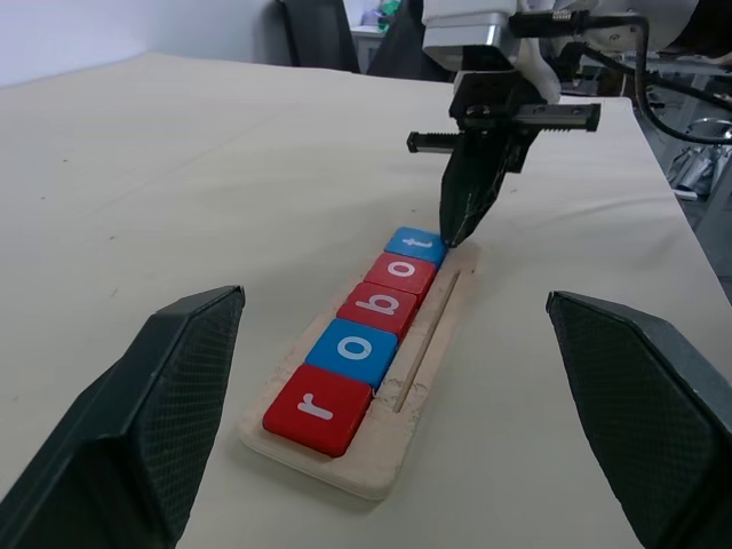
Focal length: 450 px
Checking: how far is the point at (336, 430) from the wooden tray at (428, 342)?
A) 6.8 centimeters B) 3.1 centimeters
A
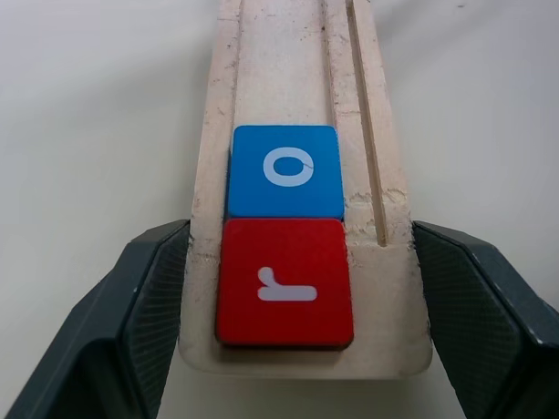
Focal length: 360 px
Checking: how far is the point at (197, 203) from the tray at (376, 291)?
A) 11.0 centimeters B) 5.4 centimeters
B
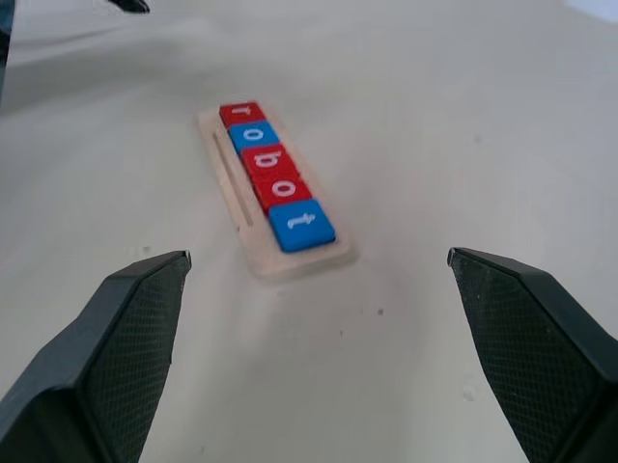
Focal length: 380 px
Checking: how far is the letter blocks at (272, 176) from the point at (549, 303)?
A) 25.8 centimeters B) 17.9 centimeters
B
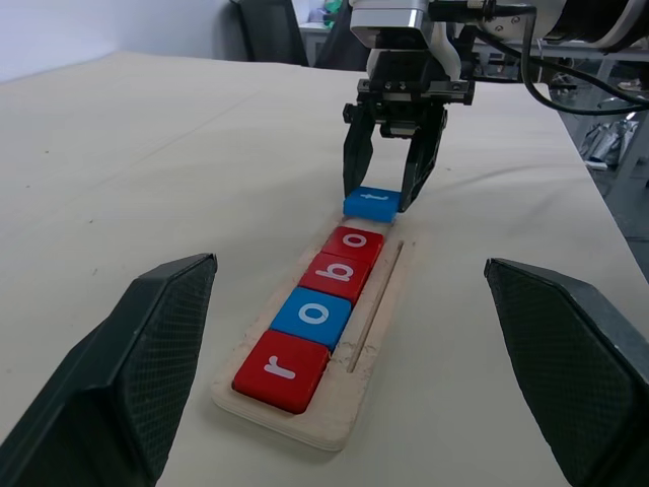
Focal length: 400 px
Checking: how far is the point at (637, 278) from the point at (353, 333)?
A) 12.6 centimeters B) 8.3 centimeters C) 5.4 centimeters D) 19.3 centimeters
D
